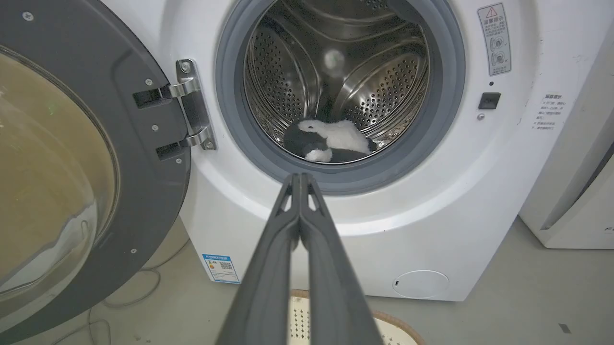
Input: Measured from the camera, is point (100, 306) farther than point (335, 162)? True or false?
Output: True.
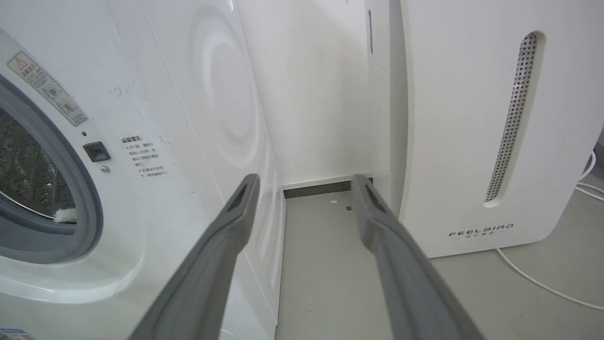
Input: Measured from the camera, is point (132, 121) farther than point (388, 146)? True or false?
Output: False.
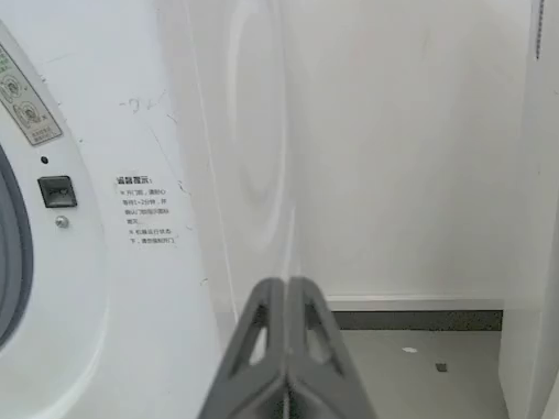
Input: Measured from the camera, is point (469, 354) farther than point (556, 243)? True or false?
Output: True.
